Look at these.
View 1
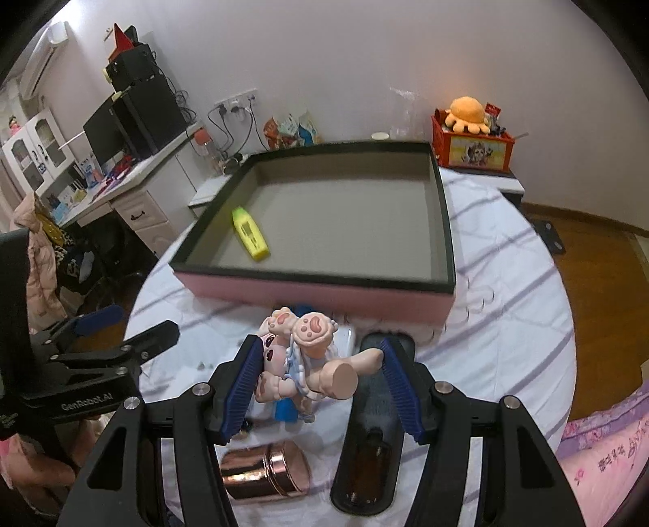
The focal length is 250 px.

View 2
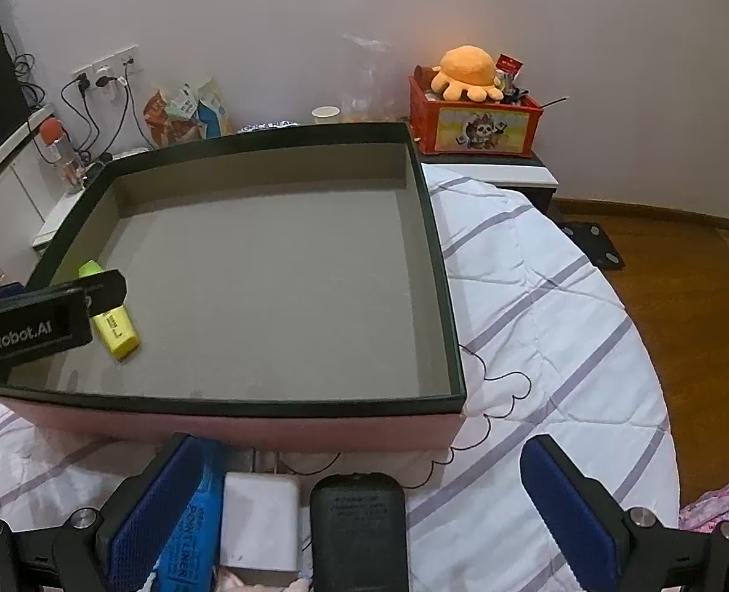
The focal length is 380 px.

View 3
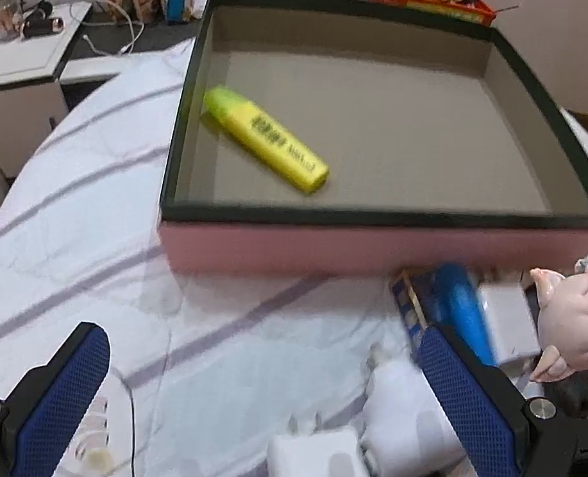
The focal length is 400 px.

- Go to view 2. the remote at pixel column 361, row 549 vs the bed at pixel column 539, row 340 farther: bed
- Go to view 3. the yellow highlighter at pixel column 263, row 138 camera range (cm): 25
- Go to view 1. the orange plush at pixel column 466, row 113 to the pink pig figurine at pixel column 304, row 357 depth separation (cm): 57
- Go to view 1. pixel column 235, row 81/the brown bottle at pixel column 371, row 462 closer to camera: brown bottle at pixel column 371, row 462
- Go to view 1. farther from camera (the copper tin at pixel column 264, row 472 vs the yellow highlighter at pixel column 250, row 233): yellow highlighter
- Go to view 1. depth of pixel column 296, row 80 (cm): 85
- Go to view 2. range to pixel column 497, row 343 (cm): 22
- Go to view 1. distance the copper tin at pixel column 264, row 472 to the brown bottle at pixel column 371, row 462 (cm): 7
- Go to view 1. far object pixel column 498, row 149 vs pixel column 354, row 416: pixel column 498, row 149
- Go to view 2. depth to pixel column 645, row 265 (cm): 127
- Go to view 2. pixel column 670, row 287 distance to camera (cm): 120
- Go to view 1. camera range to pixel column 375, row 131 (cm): 100
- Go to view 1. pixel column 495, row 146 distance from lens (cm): 71
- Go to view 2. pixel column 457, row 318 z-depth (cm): 23
